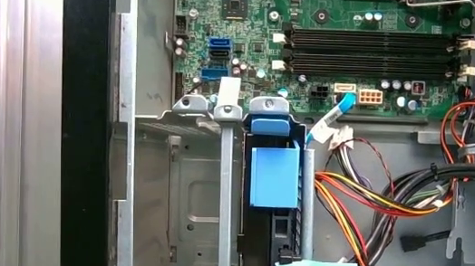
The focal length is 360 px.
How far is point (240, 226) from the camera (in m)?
0.16
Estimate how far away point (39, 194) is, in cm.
31.8
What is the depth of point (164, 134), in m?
0.28
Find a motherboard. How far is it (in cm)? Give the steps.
Location: (315, 23)
Edge pixels: (173, 31), (470, 31)
Size in pixels = 470 - 173 = 297 px
Real size ≈ 24.4 cm
Depth = focal length * real size / size in pixels = 360 * 24.4 / 297 = 29.6 cm
